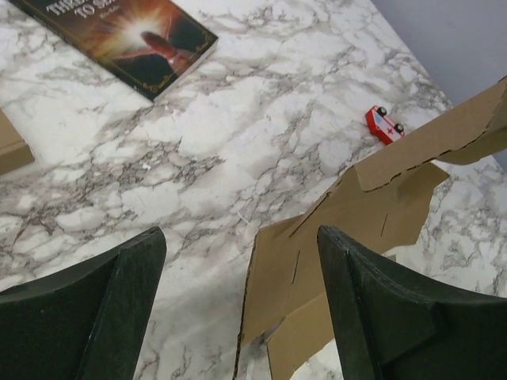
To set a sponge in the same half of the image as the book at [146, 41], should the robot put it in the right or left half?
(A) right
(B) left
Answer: B
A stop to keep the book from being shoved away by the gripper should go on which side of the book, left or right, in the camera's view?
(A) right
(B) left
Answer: B
